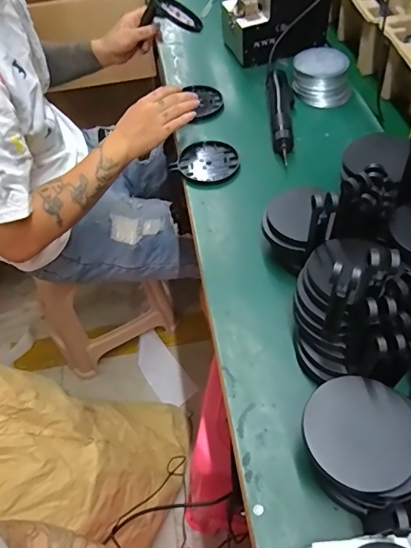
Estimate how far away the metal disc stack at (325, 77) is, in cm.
79.5
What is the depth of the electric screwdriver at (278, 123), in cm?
74.4
